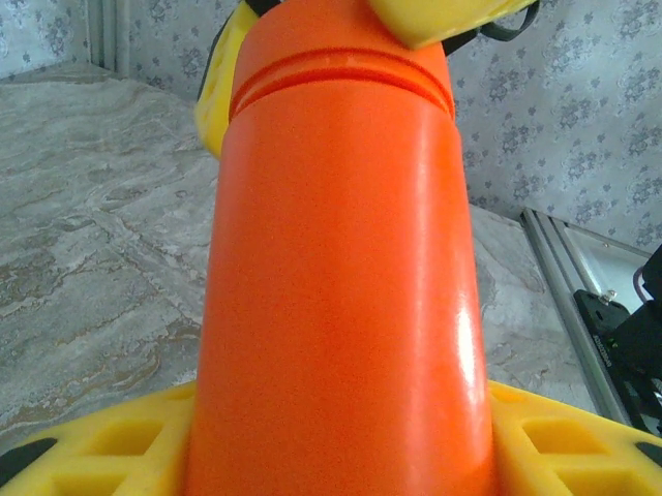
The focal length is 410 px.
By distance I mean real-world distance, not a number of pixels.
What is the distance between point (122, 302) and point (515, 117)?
0.585 m

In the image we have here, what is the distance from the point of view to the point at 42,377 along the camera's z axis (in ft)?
0.783

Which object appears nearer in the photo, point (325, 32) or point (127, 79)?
point (325, 32)

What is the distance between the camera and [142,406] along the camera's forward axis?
0.072 meters

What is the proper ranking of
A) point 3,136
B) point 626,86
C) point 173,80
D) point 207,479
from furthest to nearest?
point 173,80 → point 626,86 → point 3,136 → point 207,479

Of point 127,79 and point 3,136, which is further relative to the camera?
point 127,79

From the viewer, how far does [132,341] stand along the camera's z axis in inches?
10.81

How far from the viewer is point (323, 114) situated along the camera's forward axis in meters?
0.066

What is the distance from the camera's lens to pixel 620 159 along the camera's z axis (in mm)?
623

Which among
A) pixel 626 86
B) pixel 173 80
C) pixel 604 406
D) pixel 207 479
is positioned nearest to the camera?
pixel 207 479

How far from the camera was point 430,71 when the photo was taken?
75 mm

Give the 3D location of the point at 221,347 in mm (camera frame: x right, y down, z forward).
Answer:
(-17, 15, 61)

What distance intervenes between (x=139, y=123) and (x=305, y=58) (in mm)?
510

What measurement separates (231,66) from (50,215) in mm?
294

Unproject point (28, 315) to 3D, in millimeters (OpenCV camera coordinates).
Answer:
(-204, 44, 266)

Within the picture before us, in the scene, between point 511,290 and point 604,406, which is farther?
point 511,290

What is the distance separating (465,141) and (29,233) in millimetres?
578

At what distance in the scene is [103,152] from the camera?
433 millimetres

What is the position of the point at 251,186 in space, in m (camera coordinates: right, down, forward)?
(-0.014, -0.010, 0.066)

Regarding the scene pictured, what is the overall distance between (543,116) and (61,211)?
0.631m

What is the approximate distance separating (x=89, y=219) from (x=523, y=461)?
0.383 metres

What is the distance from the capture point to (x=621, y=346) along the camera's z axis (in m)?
0.424

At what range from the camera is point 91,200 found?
368 mm
